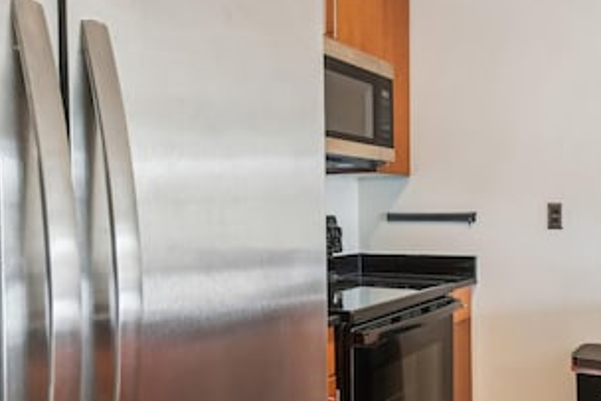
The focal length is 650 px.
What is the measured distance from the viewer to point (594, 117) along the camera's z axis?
244 centimetres

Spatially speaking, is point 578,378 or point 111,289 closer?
point 111,289

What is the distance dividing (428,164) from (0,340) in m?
2.33

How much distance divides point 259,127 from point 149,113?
23 cm

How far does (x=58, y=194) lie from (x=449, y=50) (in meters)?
2.34

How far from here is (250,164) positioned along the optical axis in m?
1.07

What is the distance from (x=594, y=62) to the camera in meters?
2.44

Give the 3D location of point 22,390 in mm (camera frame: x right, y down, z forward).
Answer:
(-290, 204, 728)

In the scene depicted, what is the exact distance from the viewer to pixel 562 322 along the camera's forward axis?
248 cm

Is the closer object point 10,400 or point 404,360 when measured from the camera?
point 10,400

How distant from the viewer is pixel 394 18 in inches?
109

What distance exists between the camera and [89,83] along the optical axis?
834mm

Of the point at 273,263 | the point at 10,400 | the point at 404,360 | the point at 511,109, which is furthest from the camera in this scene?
the point at 511,109

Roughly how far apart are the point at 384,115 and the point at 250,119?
1456 mm

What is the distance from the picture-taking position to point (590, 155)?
8.01 ft

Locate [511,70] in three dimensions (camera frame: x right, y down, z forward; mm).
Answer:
(875, -539, 2643)

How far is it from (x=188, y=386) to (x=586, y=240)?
1982 millimetres

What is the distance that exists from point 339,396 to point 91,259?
114cm

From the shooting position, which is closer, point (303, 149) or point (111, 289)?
point (111, 289)

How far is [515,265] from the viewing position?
261 cm

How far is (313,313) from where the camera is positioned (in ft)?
3.95

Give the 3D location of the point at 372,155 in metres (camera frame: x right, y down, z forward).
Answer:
(0.27, -0.16, 2.34)

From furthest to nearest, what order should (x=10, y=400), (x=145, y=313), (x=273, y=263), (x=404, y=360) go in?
(x=404, y=360) → (x=273, y=263) → (x=145, y=313) → (x=10, y=400)
